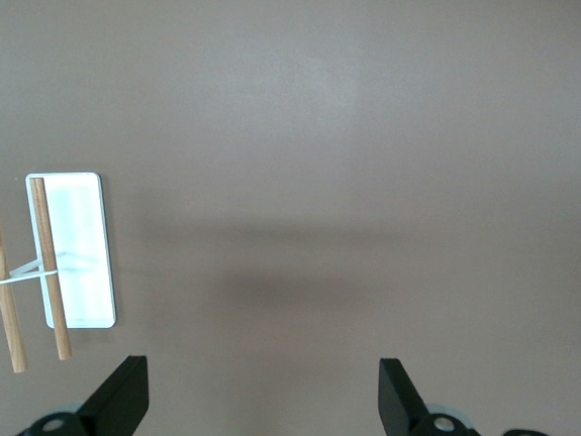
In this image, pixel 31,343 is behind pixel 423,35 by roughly 0.103 m.
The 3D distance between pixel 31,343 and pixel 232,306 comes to 0.334 m.
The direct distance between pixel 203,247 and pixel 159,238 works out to 0.068 m.
